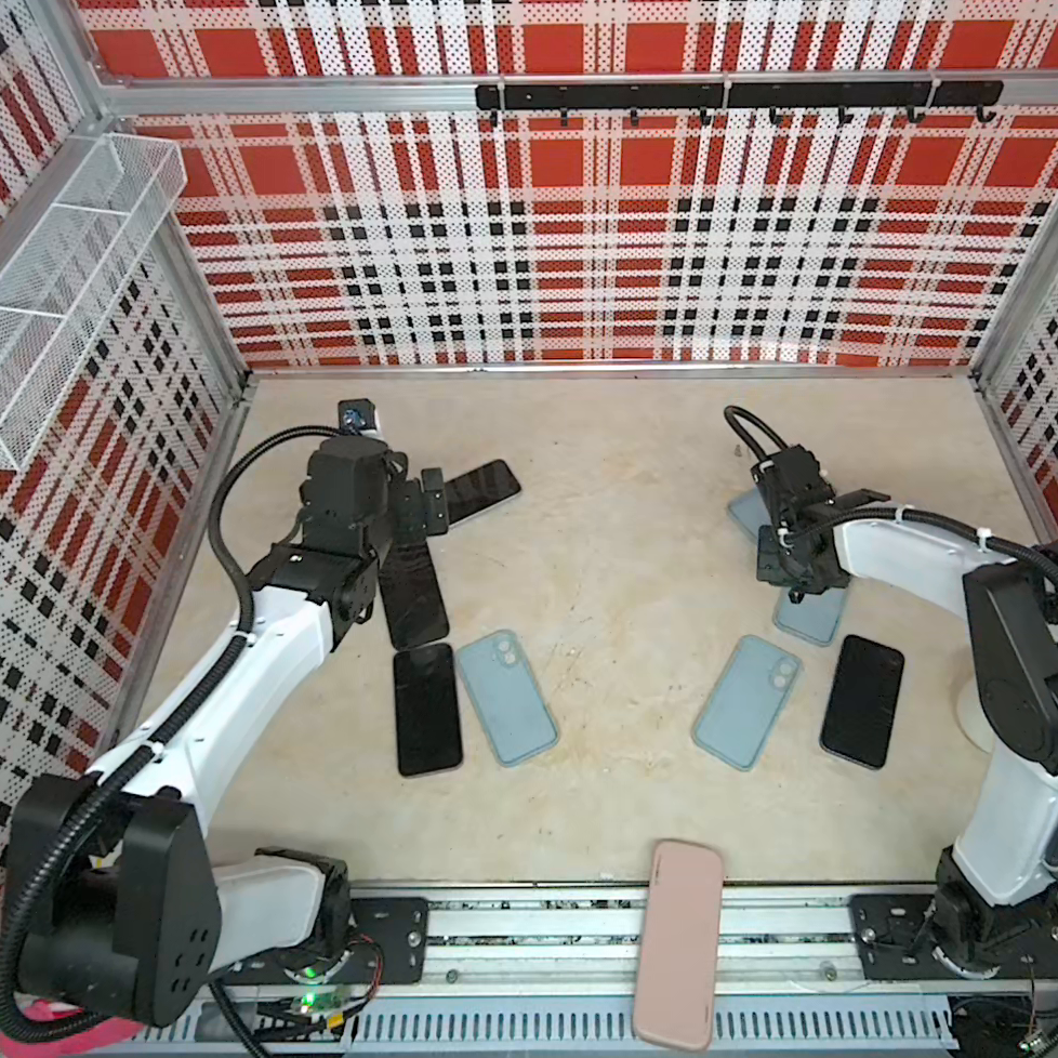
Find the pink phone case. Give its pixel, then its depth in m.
(678, 969), 0.718 m
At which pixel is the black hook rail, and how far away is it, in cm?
(554, 95), 89.4 cm
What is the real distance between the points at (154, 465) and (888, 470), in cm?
100.5
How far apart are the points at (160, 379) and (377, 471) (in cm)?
58.3
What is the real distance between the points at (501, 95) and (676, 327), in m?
0.475
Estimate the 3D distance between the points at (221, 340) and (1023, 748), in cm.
113.1
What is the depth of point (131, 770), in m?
0.436
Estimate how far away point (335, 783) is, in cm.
85.9
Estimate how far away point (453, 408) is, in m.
1.215
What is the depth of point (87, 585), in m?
0.912
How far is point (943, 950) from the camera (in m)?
0.720
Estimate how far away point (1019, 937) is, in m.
0.683
